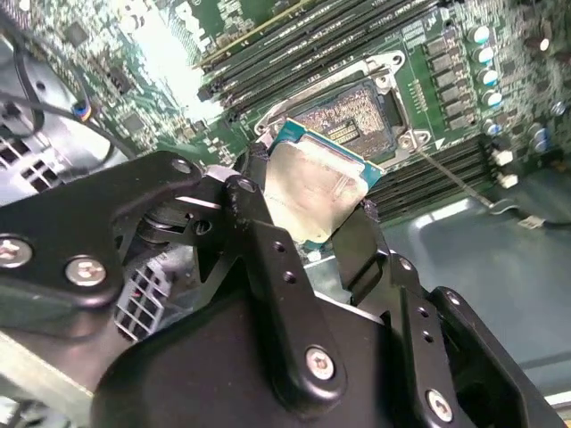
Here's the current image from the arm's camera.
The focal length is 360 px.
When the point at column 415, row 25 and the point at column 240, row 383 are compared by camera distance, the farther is the point at column 415, row 25.
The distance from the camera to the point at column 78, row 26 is 20.4 centimetres.
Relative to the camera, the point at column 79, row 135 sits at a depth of 25.7 centimetres.
